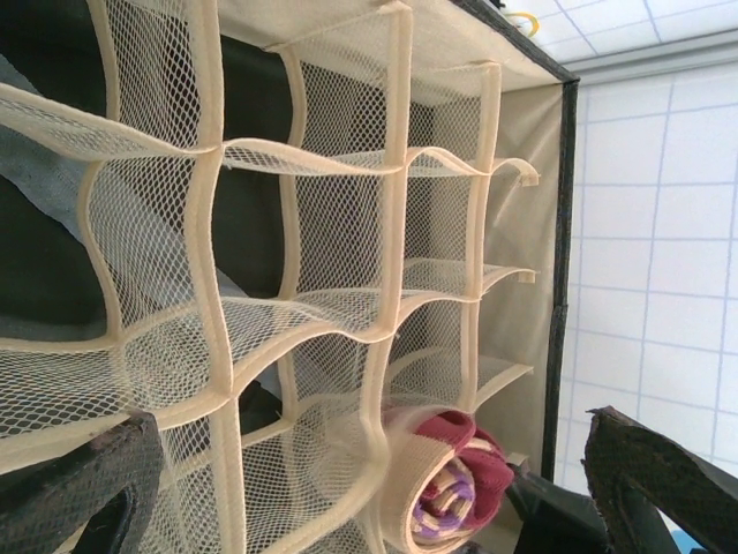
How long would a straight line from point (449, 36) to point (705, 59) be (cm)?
51.8 cm.
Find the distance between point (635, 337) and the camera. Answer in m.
0.625 m.
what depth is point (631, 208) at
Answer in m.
0.616 m.
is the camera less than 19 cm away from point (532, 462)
No.
